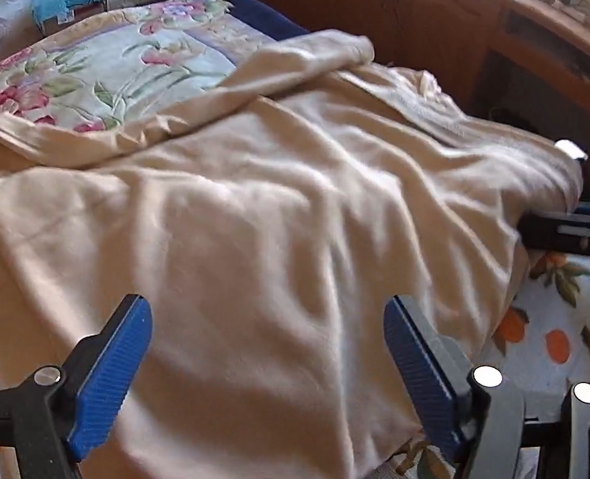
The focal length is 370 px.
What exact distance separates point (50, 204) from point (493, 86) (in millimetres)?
1341

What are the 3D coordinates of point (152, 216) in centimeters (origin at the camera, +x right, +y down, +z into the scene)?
(-5.8, -0.9, 14.8)

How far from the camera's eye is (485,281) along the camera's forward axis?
6.04 inches

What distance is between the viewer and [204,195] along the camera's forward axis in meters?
0.152

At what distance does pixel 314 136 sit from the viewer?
0.616ft

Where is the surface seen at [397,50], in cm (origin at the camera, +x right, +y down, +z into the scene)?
(36.9, -65.1, 117.5)

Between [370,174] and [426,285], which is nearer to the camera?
[426,285]

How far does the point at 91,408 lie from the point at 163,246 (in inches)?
3.23

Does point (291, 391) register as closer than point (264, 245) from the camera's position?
Yes

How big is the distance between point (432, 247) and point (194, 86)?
0.665 metres

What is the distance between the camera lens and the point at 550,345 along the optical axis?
18.1 cm

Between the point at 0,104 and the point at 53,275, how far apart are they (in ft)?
2.714

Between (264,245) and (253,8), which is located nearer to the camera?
(264,245)

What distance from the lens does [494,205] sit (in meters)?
0.170

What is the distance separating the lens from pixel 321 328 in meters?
0.131

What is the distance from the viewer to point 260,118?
0.202 meters

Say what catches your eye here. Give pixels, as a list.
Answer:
- beige garment (253, 225)

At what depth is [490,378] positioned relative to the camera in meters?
0.072
